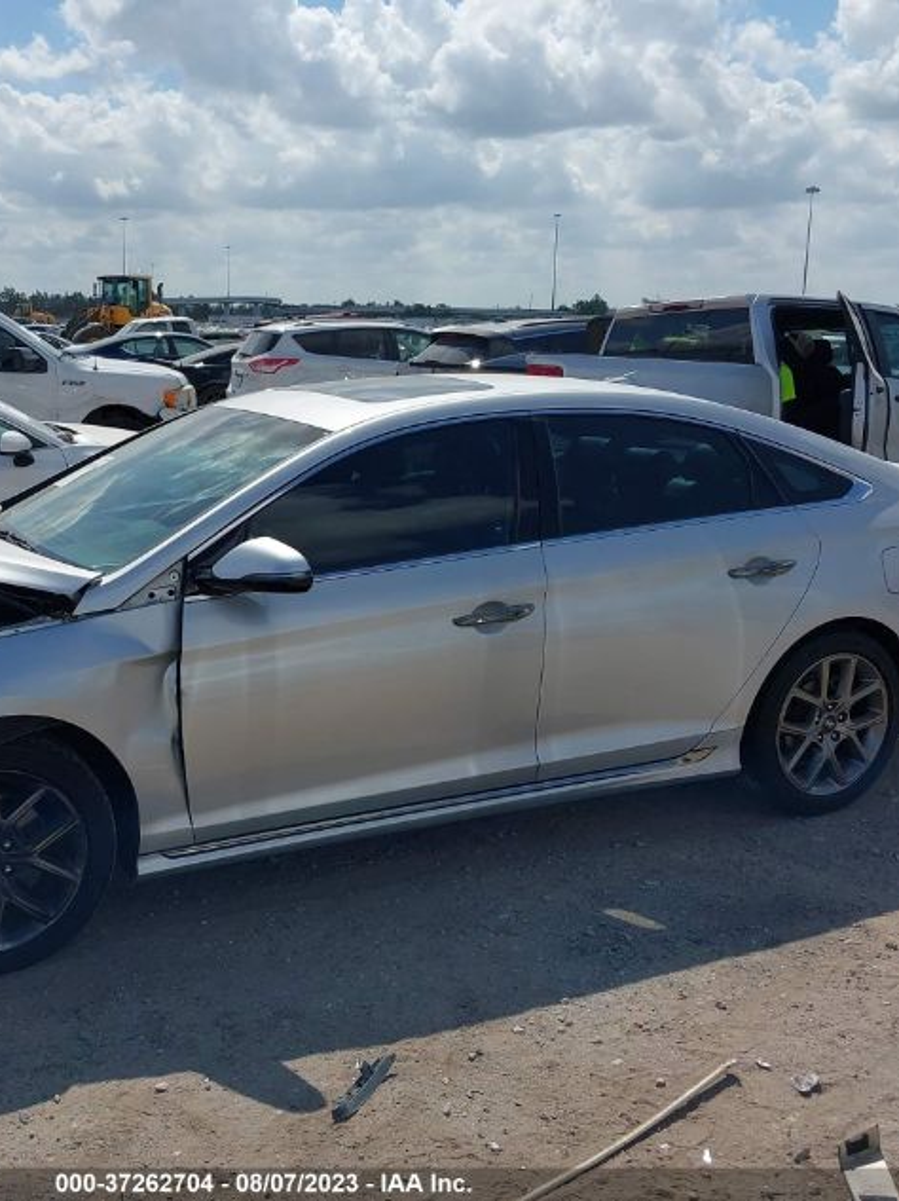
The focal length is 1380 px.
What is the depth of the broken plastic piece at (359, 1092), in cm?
354.7
